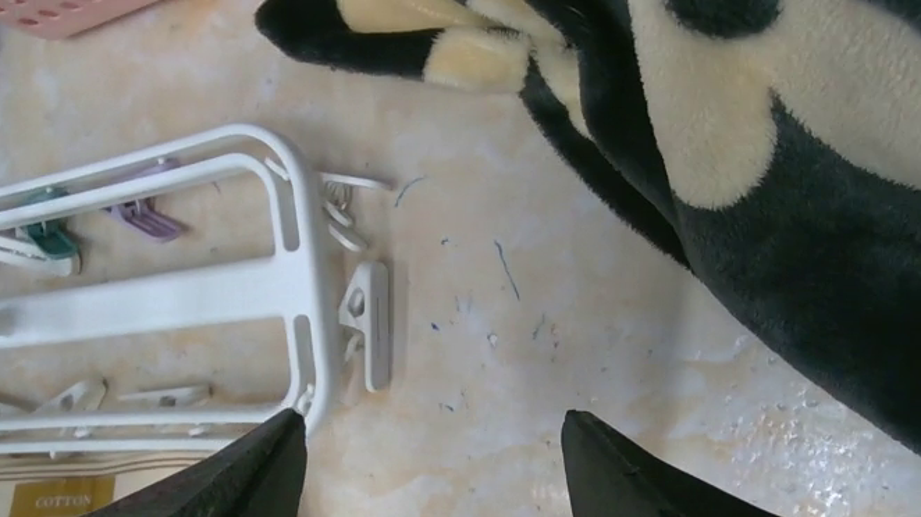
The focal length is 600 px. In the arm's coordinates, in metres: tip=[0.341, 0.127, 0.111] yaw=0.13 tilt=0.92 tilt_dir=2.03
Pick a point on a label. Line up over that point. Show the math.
Label: at (49, 501)
Spot straight below the gripper: (536, 387)
Offset right in the image: about -0.260 m
Offset up in the image: about -0.071 m
Image right, in the arm's axes = (cos(yaw), sin(yaw)) = (cos(0.13), sin(0.13)) = (0.992, 0.130)
Image up, in the arm's axes = (-sin(yaw), cos(yaw)) = (-0.130, 0.992)
Move = offset right * image right + offset up * image up = -0.260 * (0.992, 0.130) + (-0.071) * (-0.130, 0.992) = (-0.249, -0.104) m
Target = tip + move = (0.341, 0.127) + (-0.249, -0.104) = (0.092, 0.023) m
Distance to move = sqrt((-0.249)^2 + (-0.104)^2) = 0.270 m
Lined up already (within 0.02 m)? 0.270 >= 0.02, so no
